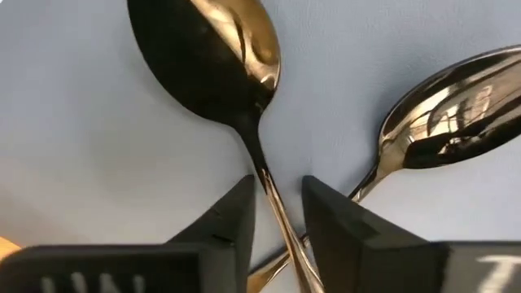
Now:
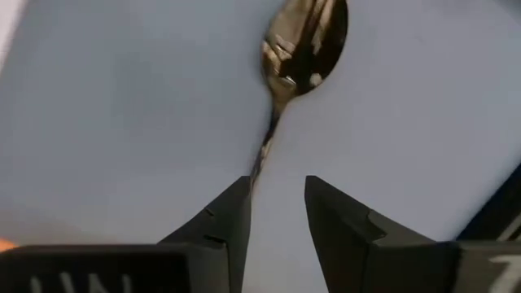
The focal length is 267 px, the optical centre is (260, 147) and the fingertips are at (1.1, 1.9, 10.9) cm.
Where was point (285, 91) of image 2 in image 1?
[392, 159]
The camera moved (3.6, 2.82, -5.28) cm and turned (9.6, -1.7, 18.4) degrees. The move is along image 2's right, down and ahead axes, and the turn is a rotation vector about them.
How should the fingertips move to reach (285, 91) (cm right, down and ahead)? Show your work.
Match in image 1: (392, 159)
Lens distortion: small
Without the rotation = (392, 159) rotated by (-9.6, 1.7, -18.4) degrees = (407, 159)
Parallax in x = 407 - 285 = 122 px
Pixels from centre = 407 - 260 = 147 px
Depth = (focal length * move right - pixels from centre * move ahead) / parallax = (267 * 3.6 - 147 * (-5.28)) / 122 = (961.2 - (-776.16)) / 122 = 1737.36 / 122 = 14.2 cm
Right of the camera = (x - centre x) * depth / focal length = (285 - 260) * 14.2 / 267 = 1.3 cm
Down from the camera = (y - centre y) * depth / focal length = (91 - 147) * 14.2 / 267 = -3.0 cm
From the fingertips = (right, down, depth) - fingertips = (1.3, -3.0, 14.2) - (1.1, 1.9, 10.9) = (0.2, -4.9, 3.3) cm
Would the fingertips close on that exact spot? no
